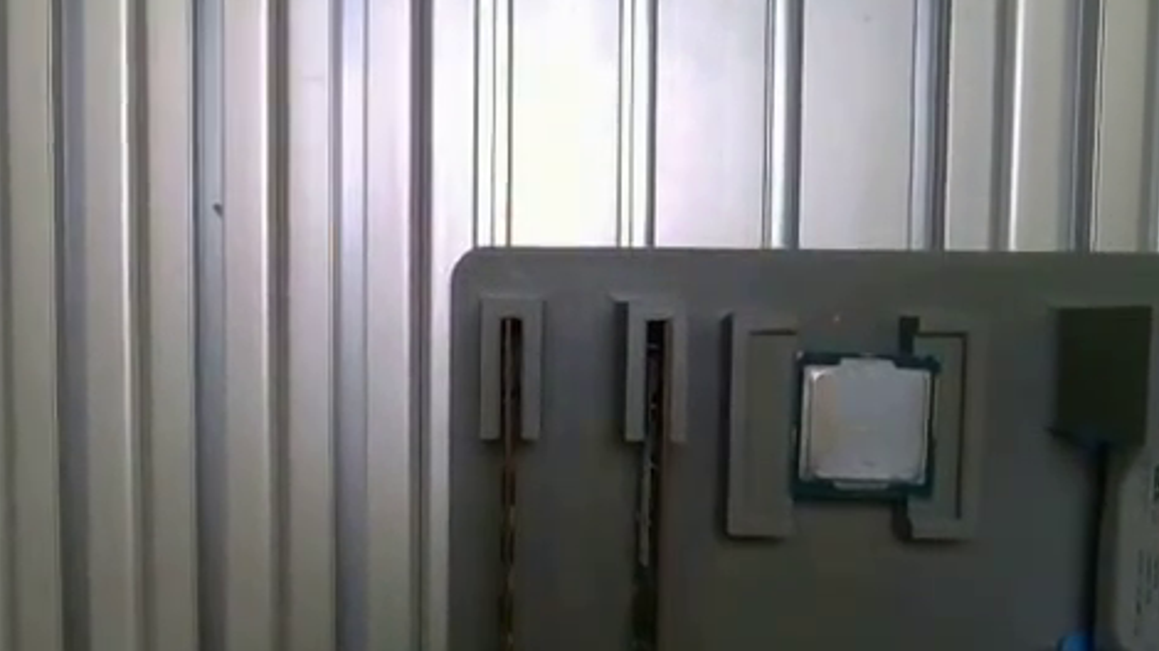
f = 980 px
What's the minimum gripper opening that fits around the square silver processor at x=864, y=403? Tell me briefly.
0.033m or so.
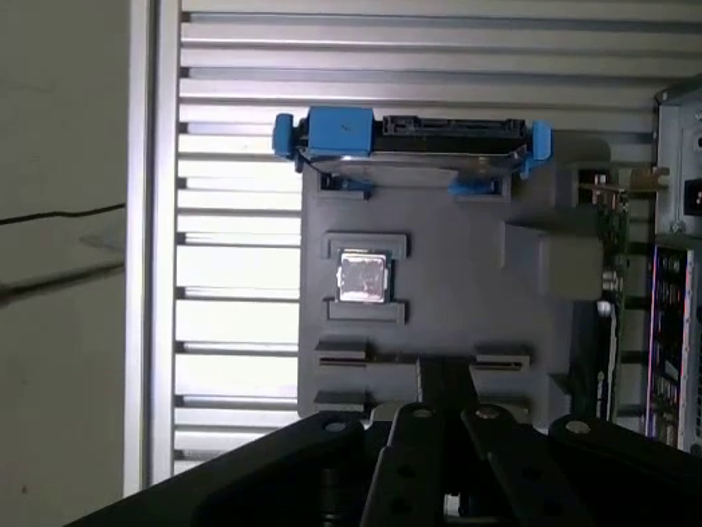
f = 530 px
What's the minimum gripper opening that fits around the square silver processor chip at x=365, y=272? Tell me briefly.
0.035m or so.
